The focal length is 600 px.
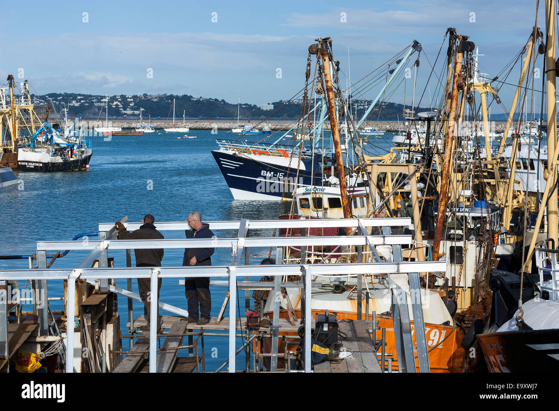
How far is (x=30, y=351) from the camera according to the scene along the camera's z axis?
7.52 m

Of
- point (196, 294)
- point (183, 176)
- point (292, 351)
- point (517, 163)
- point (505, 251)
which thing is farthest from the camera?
point (183, 176)

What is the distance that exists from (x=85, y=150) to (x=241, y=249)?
239 ft

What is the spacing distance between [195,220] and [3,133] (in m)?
76.2

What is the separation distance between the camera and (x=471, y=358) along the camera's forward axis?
12.9 metres

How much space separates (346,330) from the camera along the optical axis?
8695 mm

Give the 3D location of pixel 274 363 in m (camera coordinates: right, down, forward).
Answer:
(-0.07, 2.19, 8.24)

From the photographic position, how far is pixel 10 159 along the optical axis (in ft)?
215

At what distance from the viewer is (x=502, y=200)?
2570 cm

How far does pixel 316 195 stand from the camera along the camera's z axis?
931 inches

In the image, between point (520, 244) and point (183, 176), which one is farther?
point (183, 176)

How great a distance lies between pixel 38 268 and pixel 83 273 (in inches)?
21.2

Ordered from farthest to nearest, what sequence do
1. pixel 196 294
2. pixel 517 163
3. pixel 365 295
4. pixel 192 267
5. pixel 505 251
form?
1. pixel 517 163
2. pixel 505 251
3. pixel 365 295
4. pixel 196 294
5. pixel 192 267

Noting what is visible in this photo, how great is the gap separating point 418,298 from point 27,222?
3657 centimetres

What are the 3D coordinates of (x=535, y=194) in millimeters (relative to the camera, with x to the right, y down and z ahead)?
(13137, -541, 30625)

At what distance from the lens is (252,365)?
14359 mm

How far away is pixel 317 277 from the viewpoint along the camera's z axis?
1362 centimetres

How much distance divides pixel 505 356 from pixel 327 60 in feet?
30.1

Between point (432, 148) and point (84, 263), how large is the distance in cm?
1354

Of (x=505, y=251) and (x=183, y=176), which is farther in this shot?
(x=183, y=176)

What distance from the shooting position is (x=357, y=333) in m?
8.50

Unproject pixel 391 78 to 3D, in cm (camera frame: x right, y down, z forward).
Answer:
(572, -646, 3030)

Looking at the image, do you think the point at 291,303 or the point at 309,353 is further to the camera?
the point at 291,303
